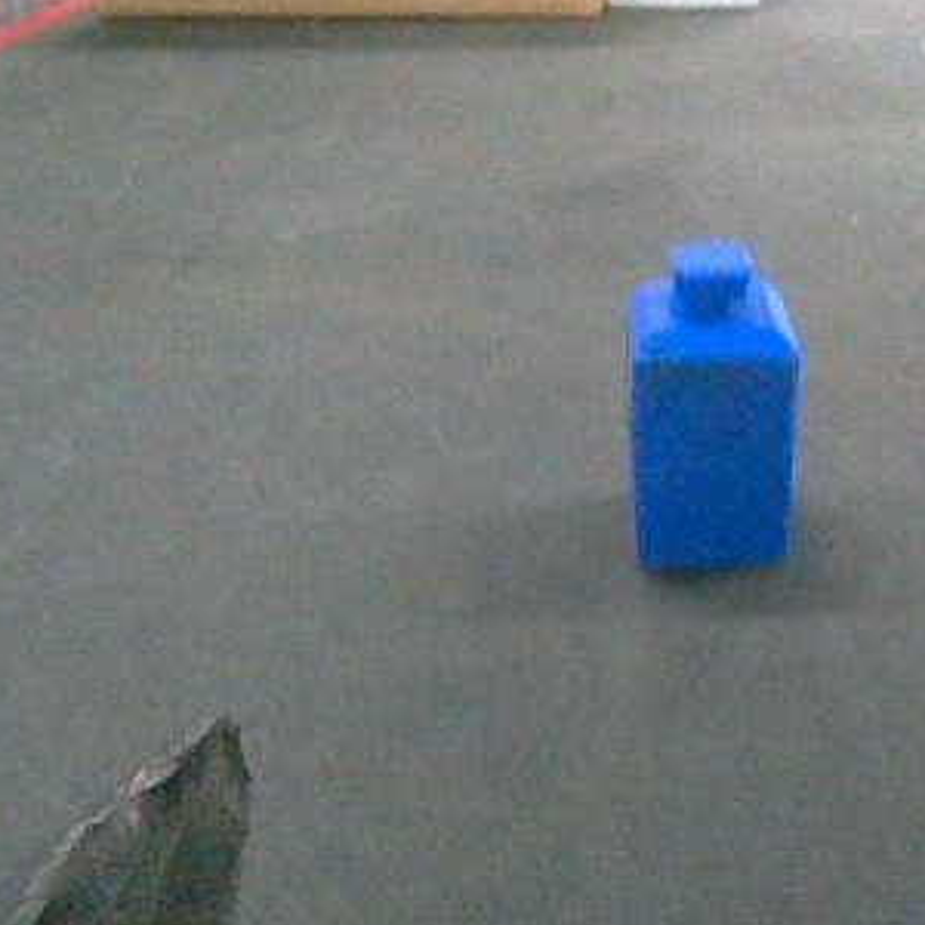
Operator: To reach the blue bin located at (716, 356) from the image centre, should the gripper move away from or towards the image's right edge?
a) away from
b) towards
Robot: b) towards
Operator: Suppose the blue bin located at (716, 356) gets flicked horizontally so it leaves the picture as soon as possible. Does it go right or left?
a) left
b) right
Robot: b) right
